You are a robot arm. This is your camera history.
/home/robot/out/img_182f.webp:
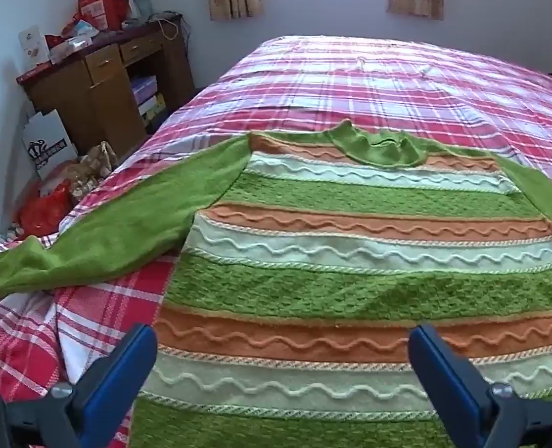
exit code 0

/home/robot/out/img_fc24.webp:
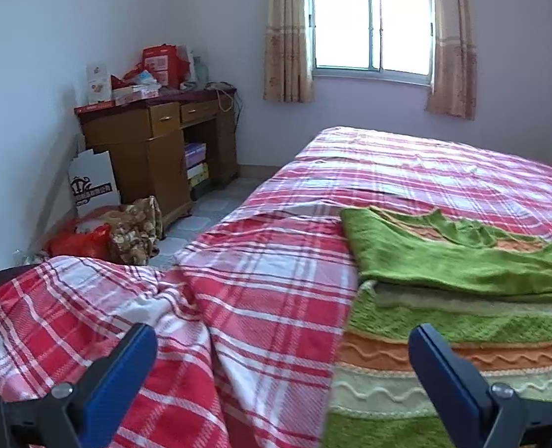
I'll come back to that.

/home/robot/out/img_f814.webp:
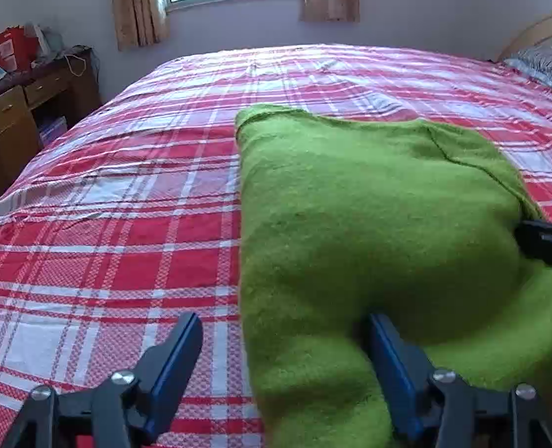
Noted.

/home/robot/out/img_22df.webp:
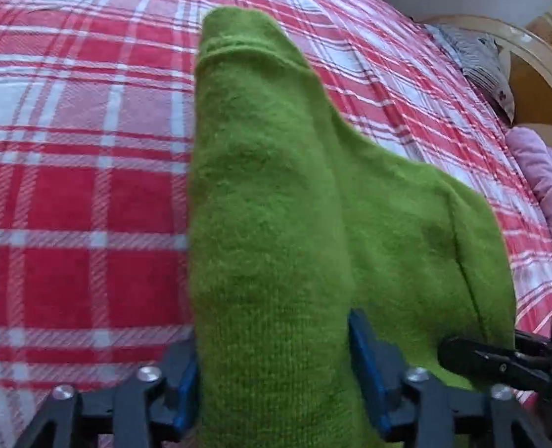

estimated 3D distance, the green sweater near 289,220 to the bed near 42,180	116 millimeters
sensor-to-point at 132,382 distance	74 millimeters
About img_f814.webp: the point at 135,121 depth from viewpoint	399 millimeters
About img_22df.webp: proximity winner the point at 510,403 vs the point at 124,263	The point at 510,403
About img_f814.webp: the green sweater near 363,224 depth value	124 millimeters
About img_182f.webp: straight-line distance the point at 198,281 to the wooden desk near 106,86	1526 millimeters
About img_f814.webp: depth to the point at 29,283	163 millimeters
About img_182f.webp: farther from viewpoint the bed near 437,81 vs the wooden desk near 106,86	The wooden desk
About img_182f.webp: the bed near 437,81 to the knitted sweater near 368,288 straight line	647 millimeters
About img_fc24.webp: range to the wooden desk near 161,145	1501 millimeters
